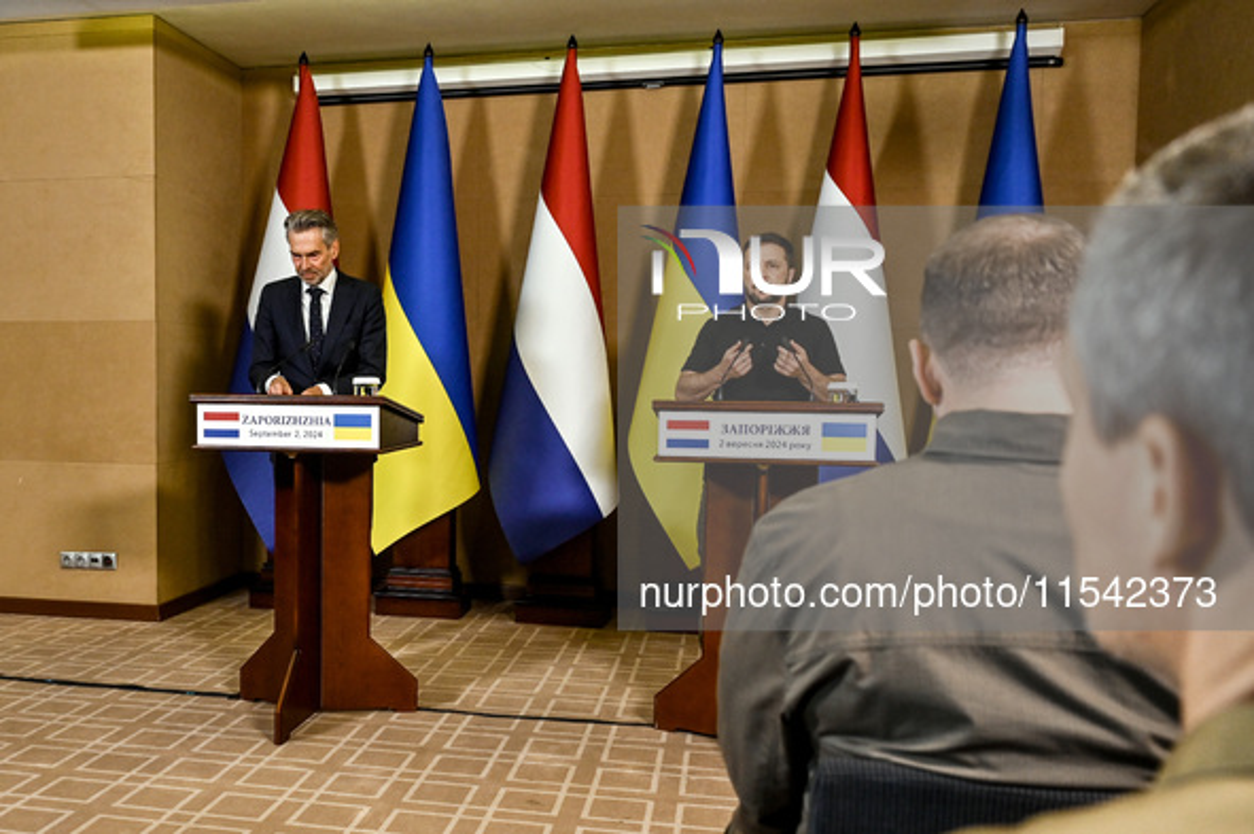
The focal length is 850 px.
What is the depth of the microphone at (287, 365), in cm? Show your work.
Opposite edges: (254, 365), (317, 365)
True span across the view ≈ 21.8 cm
Apparent span = 317 - 254 = 63 px
Depth = focal length · true span / apparent span = 850 · 21.8 / 63 = 294.1 cm
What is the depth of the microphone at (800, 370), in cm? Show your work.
Opposite edges: (785, 347), (823, 398)
True span across the view ≈ 22.3 cm
Apparent span = √((823 - 785)² + (398 - 347)²) = 64 px
Depth = focal length · true span / apparent span = 850 · 22.3 / 64 = 296.2 cm
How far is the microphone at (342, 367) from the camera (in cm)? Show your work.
Opposite edges: (349, 339), (345, 394)
True span across the view ≈ 18.9 cm
Apparent span = √((349 - 345)² + (394 - 339)²) = 55 px
Depth = focal length · true span / apparent span = 850 · 18.9 / 55 = 292.1 cm
